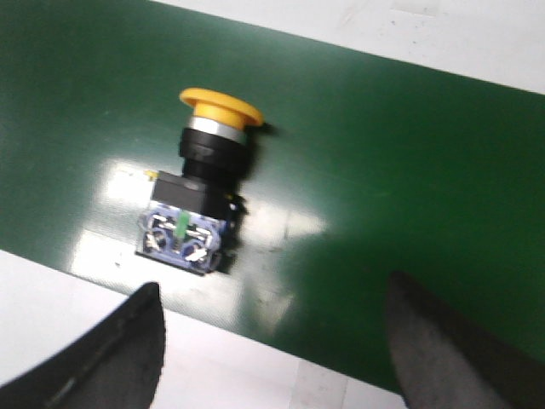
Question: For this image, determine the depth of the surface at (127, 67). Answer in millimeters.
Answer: Roughly 224 mm from the viewpoint.

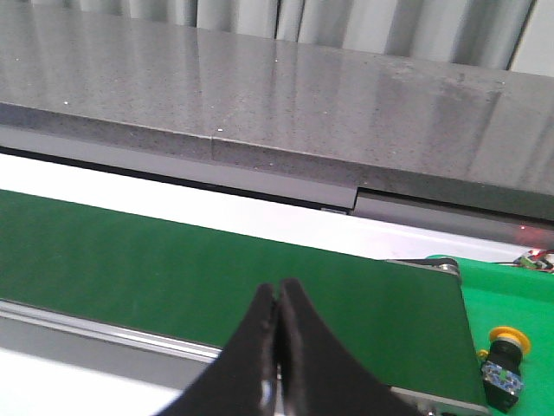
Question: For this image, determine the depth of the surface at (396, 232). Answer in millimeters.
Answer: Roughly 621 mm from the viewpoint.

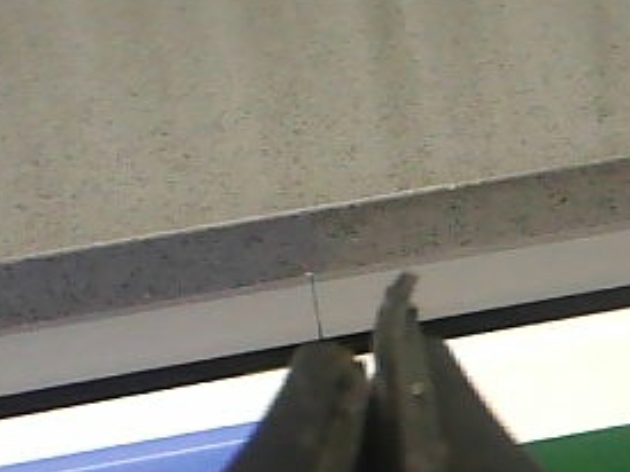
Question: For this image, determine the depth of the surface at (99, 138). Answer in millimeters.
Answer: Roughly 717 mm from the viewpoint.

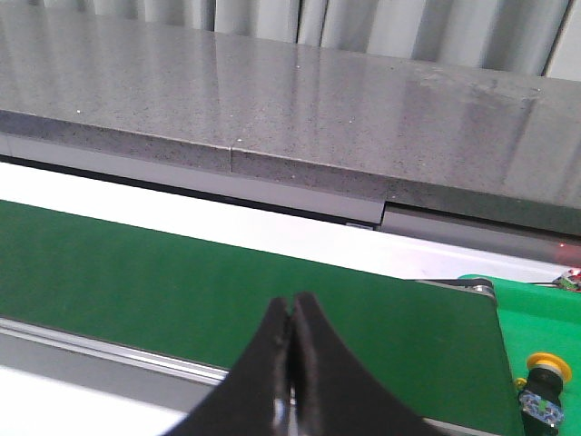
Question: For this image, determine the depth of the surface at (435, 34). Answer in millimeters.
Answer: Roughly 1133 mm from the viewpoint.

